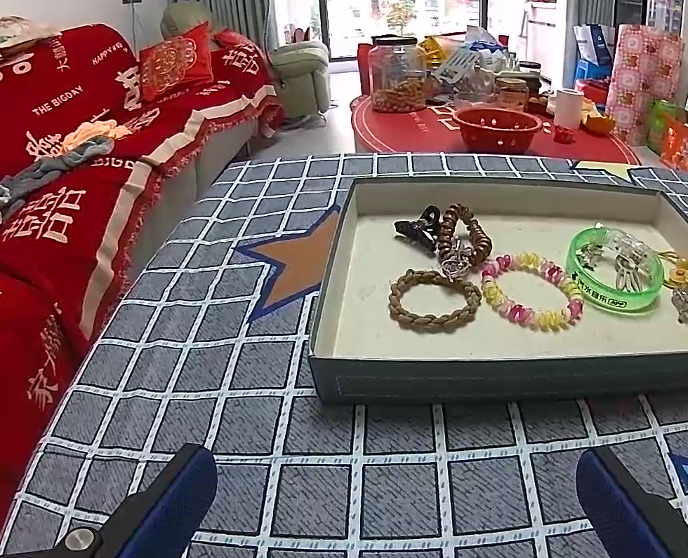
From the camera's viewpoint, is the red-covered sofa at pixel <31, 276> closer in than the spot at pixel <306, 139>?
yes
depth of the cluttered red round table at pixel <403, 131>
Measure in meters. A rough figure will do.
Its depth is about 0.97 meters.
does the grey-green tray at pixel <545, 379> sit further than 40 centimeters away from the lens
no
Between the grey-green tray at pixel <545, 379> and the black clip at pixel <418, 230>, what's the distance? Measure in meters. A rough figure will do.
approx 0.16 meters
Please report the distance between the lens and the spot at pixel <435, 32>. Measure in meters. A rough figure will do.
I'd estimate 4.04 meters.
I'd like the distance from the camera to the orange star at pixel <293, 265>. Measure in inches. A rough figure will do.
Roughly 13 inches from the viewpoint.
